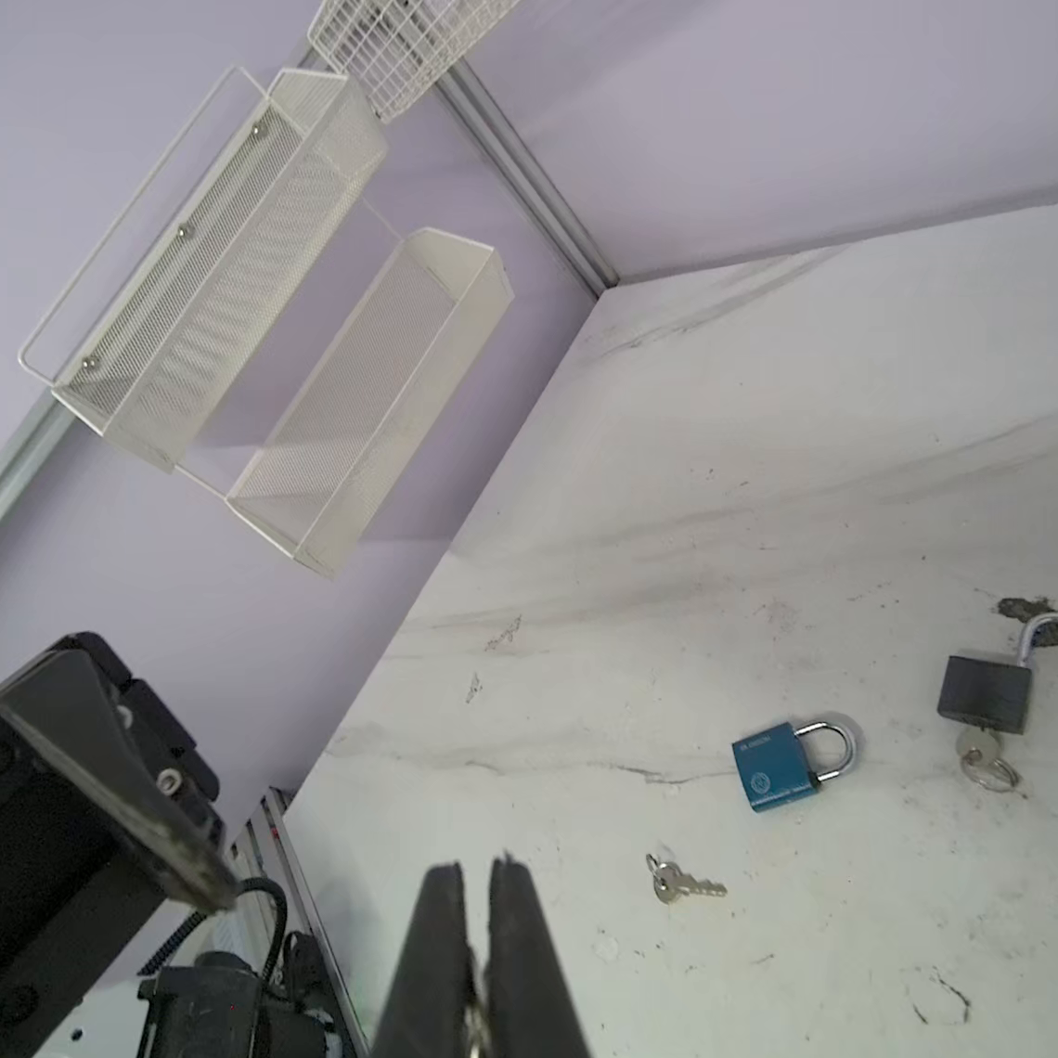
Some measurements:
Give me a length estimate for the blue padlock at column 776, row 771.
Answer: 63 millimetres
Measure how far the black padlock at column 987, row 690 and the thin silver key at column 671, row 883 are from each other.
Answer: 188 millimetres
Give me the depth of the blue padlock at column 776, row 771.
Answer: 341 millimetres
